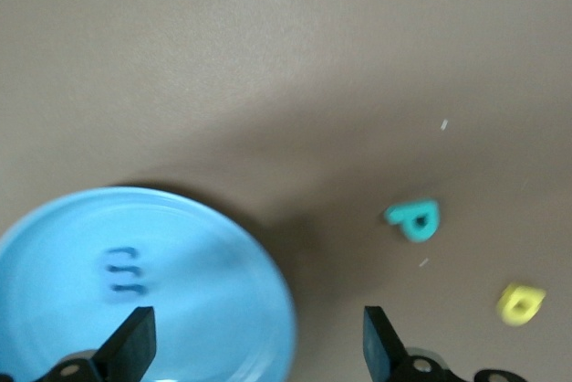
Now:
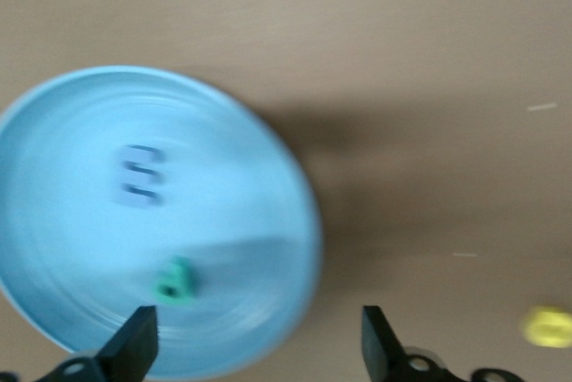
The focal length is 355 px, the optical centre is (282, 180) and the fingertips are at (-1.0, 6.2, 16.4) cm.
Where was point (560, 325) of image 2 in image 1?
[531, 298]
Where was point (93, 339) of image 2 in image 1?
out of view
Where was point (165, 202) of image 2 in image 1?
[150, 291]
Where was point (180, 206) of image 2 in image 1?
[165, 291]
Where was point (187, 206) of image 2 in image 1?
[171, 289]
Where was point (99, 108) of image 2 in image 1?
[73, 227]
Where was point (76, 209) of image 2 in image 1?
[73, 318]
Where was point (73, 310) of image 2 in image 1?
out of view
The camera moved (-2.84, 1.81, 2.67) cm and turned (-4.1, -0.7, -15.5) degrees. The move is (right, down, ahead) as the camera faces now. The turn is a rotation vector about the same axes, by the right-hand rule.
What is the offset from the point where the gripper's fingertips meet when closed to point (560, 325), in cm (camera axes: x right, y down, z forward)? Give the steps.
Match in image 1: (531, 298)
Lens distortion: small
Corrected for the turn = (531, 298) rotated by (4.1, 0.7, 15.5) degrees = (494, 333)
Disparity in x = 494 - 560 = -66 px
Pixels from centre = 494 - 282 = 212 px
Depth = (focal length × move right - pixels from centre × move ahead) / disparity = (355 × (-2.84) - 212 × 2.67) / (-66) = (-1008.2 - 566.04) / (-66) = -1574.24 / (-66) = 23.9 cm
Right of the camera ≈ 18.9 cm
Down from the camera ≈ 9.8 cm
From the fingertips = (right, down, depth) - fingertips = (18.9, 9.8, 23.9) - (-1.0, 6.2, 16.4) = (19.9, 3.6, 7.5) cm
Between the fingers? no
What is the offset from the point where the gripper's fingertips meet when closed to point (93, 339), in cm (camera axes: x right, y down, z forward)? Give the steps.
Match in image 1: out of view, so can't triangulate
Depth by eye ≈ 23.3 cm
Right of the camera ≈ -12.6 cm
Down from the camera ≈ 10.6 cm
From the fingertips = (right, down, depth) - fingertips = (-12.6, 10.6, 23.3) - (-1.0, 6.2, 16.4) = (-11.6, 4.4, 6.9) cm
Between the fingers? no
